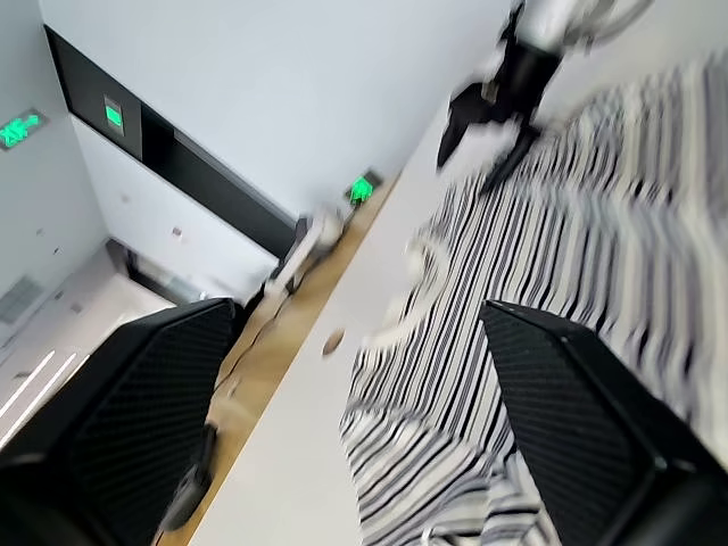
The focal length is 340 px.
**What depth would a depth sensor at the camera report for the shirt at (590, 261)?**
0.224 metres

**What depth would a depth sensor at the camera report for the surface at (454, 425)?**
0.225 metres

**What depth would a depth sensor at the camera report for the surface at (654, 224)?**
0.205 metres

**What depth would a depth sensor at the camera report for the surface at (471, 198)?**
0.413 metres

**What depth would a depth sensor at the camera report for the surface at (212, 367)?**
0.085 metres

**What depth would a depth sensor at the camera report for the surface at (410, 456)?**
0.238 metres

**Depth estimate for the surface at (522, 206), please.**
0.321 metres

**how far away is the surface at (542, 489) from the camera in this shot**
0.073 metres

